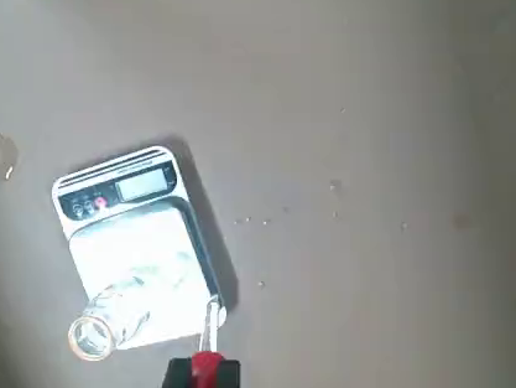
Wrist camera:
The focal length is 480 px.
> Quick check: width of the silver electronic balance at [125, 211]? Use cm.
14.1 cm
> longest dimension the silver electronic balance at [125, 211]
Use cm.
19.9 cm
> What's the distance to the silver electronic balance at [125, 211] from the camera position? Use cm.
50.5 cm
